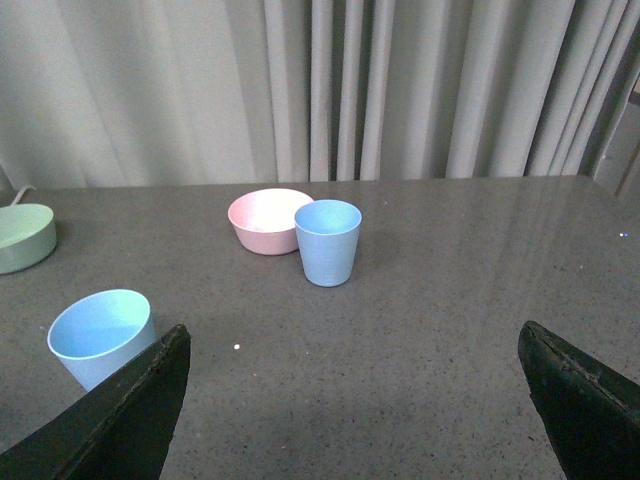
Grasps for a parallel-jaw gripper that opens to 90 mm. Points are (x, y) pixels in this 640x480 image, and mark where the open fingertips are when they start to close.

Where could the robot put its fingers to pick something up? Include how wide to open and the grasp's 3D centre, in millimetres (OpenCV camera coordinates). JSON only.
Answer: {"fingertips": [[292, 253], [365, 248]], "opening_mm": 82, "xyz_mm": [10, 7, 445]}

